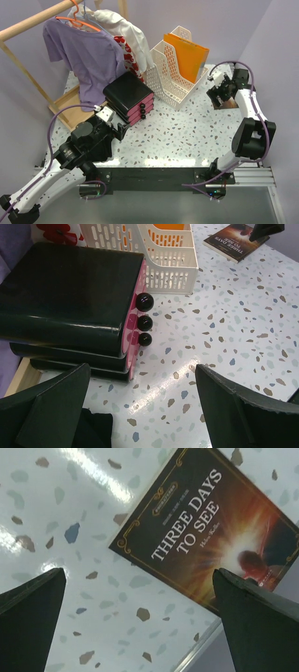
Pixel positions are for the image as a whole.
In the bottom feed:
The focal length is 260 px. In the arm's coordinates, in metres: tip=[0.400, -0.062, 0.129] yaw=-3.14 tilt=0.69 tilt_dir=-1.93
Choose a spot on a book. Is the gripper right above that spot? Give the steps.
Book: at (214, 519)
Spot straight below the gripper: (104, 533)
Gap right in the image ~ 0.119 m
Gap up in the image ~ 0.011 m
Image right, in the arm's axes = (cos(yaw), sin(yaw)) = (cos(-3.14), sin(-3.14)) = (-1.000, -0.002)
Image up, in the arm's axes = (-sin(yaw), cos(yaw)) = (0.002, -1.000)
Move = gap right * image right + gap up * image up = 0.119 * (-1.000, -0.002) + 0.011 * (0.002, -1.000) = (-0.119, -0.011) m
Goal = tip + move = (0.400, -0.062) + (-0.119, -0.011) = (0.281, -0.073) m
Length of the move = sqrt((-0.119)**2 + (-0.011)**2) = 0.120 m
Lined up (within 0.02 m)? 0.120 >= 0.02, so no
